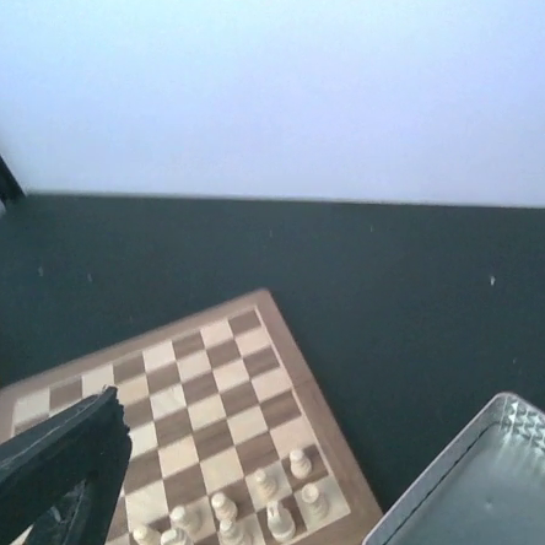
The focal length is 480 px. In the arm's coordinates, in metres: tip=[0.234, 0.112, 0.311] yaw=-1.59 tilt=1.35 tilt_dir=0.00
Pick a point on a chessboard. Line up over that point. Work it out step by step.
Chessboard: pixel (220, 395)
Where the gripper would land: below the picture
Gap right in the picture ~ -0.147 m
Gap up in the picture ~ 0.207 m
Picture right, in the arm's axes = (cos(yaw), sin(yaw)) = (cos(-1.59), sin(-1.59)) = (-0.019, -1.000)
Picture up, in the arm's axes = (-sin(yaw), cos(yaw)) = (1.000, -0.019)
Move = gap right * picture right + gap up * picture up = -0.147 * (-0.019, -1.000) + 0.207 * (1.000, -0.019) = (0.210, 0.143) m
Target = tip + move = (0.234, 0.112) + (0.210, 0.143) = (0.444, 0.255) m
Length of the move = sqrt(0.210**2 + 0.143**2) = 0.254 m
Lined up before moving (within 0.02 m)? 0.254 >= 0.02, so no
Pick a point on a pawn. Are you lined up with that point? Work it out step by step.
Pawn: pixel (298, 460)
Where the gripper would land: below the picture
Gap right in the picture ~ -0.065 m
Gap up in the picture ~ 0.132 m
Picture right, in the arm's axes = (cos(yaw), sin(yaw)) = (cos(-1.59), sin(-1.59)) = (-0.019, -1.000)
Picture up, in the arm's axes = (-sin(yaw), cos(yaw)) = (1.000, -0.019)
Move = gap right * picture right + gap up * picture up = -0.065 * (-0.019, -1.000) + 0.132 * (1.000, -0.019) = (0.133, 0.062) m
Target = tip + move = (0.234, 0.112) + (0.133, 0.062) = (0.367, 0.174) m
Length of the move = sqrt(0.133**2 + 0.062**2) = 0.147 m
Lined up (within 0.02 m)? 0.147 >= 0.02, so no
